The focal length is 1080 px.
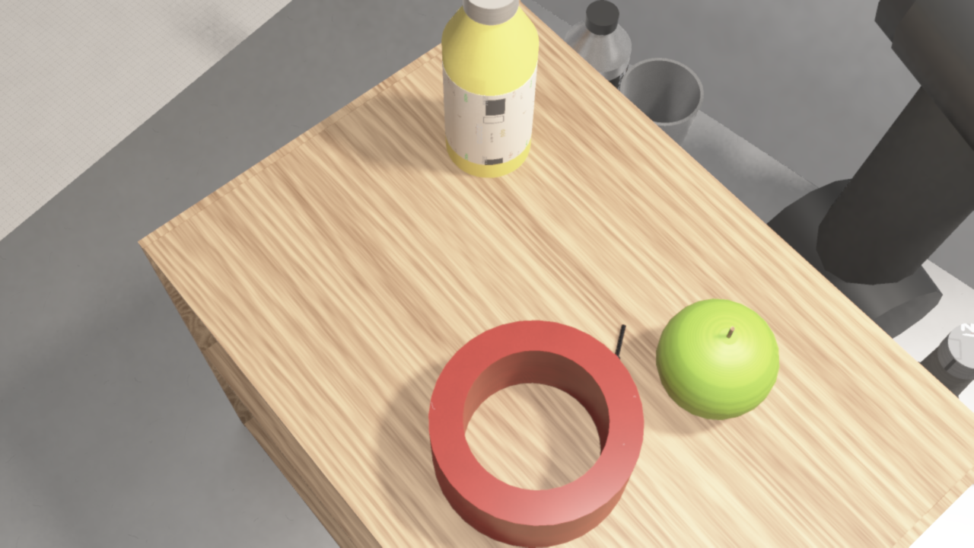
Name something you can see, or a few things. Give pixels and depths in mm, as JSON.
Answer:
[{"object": "bottle", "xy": [488, 86], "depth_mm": 599}]

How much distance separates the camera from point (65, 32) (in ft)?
6.672

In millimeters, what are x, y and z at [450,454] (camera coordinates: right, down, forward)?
(-19, 91, 551)

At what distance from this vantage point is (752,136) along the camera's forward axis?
1.242m

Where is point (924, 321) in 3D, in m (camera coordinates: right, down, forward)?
(0.403, 0.044, 1.000)

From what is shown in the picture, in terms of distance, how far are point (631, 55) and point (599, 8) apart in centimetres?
31.9

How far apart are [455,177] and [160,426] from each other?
422 mm

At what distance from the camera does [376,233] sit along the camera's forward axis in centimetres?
66.4

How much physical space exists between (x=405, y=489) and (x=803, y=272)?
271 millimetres

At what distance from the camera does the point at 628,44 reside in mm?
1007

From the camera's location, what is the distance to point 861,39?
102.7 centimetres

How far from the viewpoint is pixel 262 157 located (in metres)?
1.075

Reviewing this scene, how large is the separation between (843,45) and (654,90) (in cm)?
19.2

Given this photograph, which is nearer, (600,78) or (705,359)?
(705,359)

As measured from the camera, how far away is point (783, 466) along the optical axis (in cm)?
59.9

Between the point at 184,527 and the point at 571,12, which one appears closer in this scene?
the point at 184,527

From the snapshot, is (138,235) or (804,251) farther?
(138,235)

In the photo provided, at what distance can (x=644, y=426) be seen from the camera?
0.609 metres
